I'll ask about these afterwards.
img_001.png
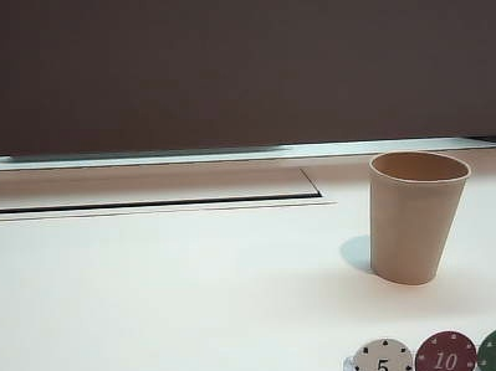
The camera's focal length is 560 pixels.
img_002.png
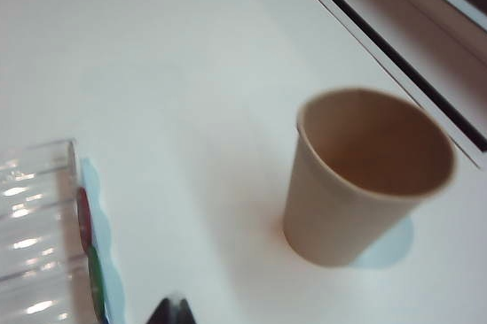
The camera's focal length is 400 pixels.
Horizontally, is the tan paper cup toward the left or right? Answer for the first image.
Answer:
right
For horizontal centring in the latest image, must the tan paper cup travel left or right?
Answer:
left
